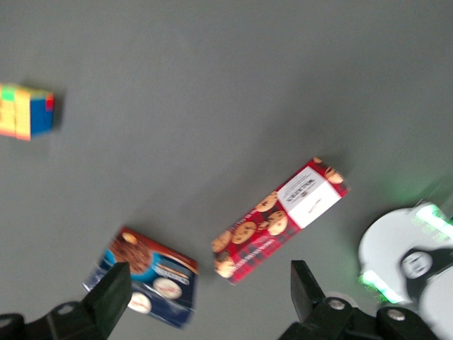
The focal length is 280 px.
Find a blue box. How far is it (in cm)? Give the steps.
Position in the image: (145, 275)
Edges: (132, 309), (162, 244)
Span in pixels = √((162 - 132)² + (309 - 244)²) = 72 px
Actual span ≈ 11.7 cm
Depth = focal length · actual span / span in pixels = 280 · 11.7 / 72 = 45.5 cm
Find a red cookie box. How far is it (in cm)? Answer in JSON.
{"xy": [281, 221], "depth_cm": 41.1}
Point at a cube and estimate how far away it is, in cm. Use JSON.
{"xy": [25, 111], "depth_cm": 37.9}
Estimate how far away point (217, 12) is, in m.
0.403
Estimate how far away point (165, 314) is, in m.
0.411
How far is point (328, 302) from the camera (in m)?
0.104
